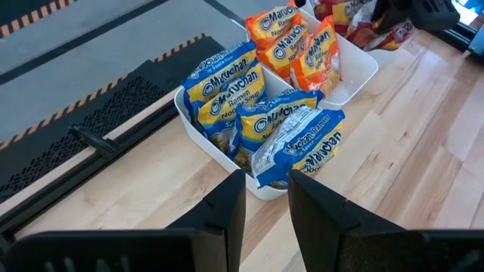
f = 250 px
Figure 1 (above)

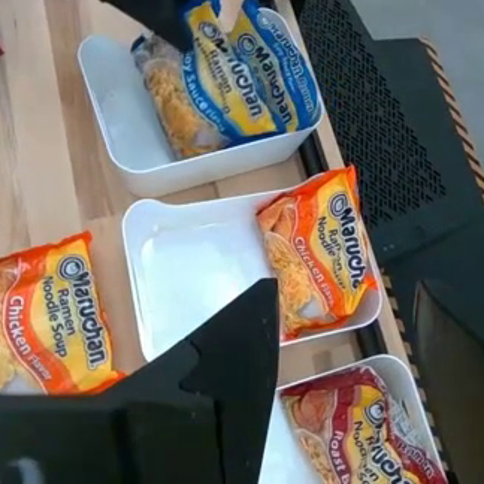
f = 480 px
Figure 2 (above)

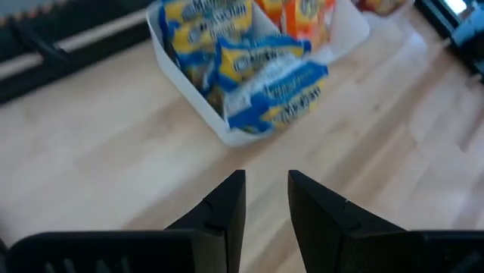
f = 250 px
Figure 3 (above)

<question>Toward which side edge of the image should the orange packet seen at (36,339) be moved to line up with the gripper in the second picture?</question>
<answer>Right.</answer>
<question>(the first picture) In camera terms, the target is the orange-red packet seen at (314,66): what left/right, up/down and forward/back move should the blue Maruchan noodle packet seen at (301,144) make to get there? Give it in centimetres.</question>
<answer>Right 4.4cm, up 11.7cm and forward 9.6cm.</answer>
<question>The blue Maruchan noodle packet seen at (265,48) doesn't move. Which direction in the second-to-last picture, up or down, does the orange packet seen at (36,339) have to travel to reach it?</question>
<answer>Up.</answer>
